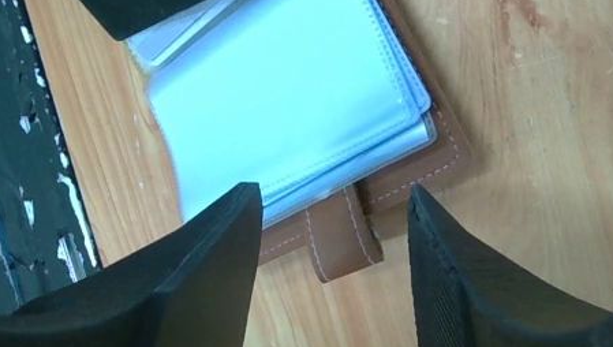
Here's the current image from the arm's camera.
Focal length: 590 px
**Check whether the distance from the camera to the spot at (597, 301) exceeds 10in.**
no

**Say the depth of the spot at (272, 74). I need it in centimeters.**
around 18.5cm

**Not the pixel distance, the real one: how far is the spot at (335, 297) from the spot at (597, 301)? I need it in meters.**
around 0.088m

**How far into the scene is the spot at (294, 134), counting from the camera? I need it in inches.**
around 7.2in

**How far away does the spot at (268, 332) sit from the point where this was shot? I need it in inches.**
around 9.3in

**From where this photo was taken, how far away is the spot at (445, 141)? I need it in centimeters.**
around 16.4cm

